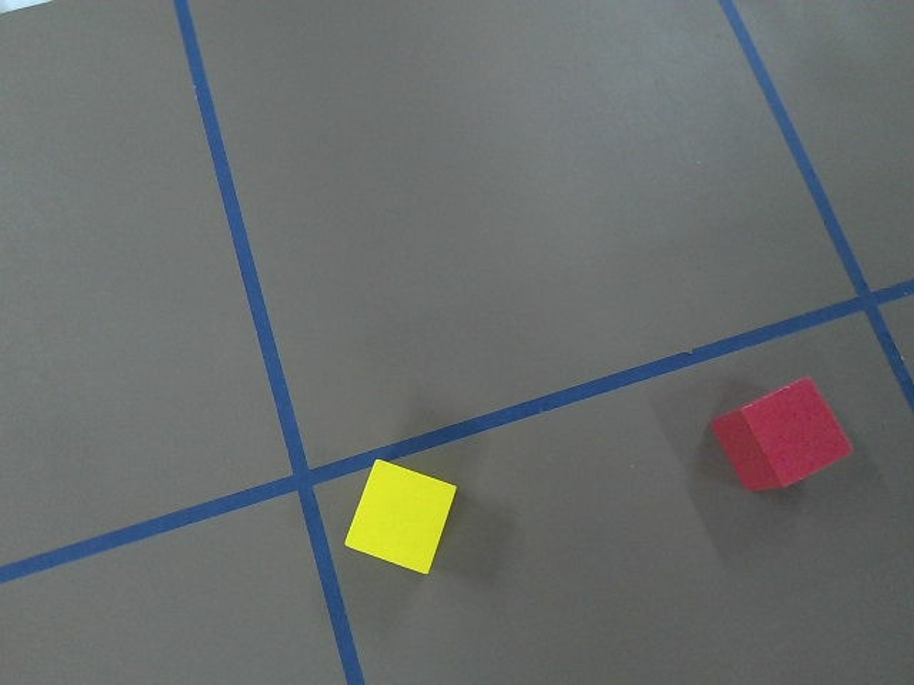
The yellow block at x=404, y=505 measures 5 cm across.
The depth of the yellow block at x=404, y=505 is 38 cm.
